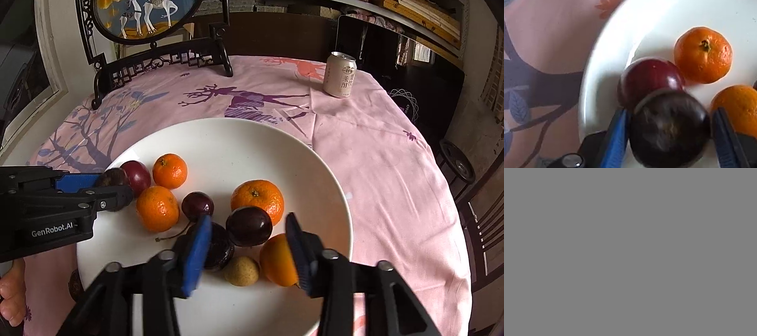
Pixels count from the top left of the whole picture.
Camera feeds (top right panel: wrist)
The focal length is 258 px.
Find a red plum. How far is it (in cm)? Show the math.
Location: (651, 77)
Opposite edges: (617, 92), (676, 67)
Apparent size = √((676 - 617)² + (92 - 67)²) = 64 px
Real size ≈ 3.7 cm
Depth = focal length × real size / apparent size = 258 × 3.7 / 64 = 14.9 cm
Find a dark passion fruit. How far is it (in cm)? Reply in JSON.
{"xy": [669, 131], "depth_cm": 10.6}
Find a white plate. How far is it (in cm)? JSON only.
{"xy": [753, 0], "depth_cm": 21.5}
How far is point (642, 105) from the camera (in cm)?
11.4
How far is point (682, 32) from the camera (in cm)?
19.2
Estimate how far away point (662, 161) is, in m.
0.105
